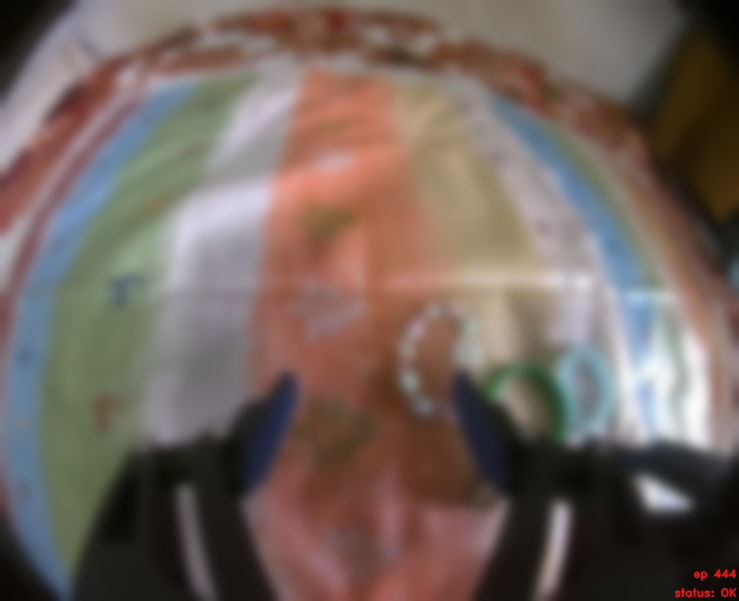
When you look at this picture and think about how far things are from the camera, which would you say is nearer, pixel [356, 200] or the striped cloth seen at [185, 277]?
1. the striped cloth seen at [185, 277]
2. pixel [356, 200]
1

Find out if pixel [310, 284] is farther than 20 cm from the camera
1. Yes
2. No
2

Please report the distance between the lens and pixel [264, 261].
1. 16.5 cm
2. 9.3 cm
1

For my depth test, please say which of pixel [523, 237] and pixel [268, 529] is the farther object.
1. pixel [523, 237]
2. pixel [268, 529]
1

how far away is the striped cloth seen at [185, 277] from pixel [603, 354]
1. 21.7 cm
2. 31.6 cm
2

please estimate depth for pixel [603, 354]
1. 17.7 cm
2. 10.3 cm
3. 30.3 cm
1

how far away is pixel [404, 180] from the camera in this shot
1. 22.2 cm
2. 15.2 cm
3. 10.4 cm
1

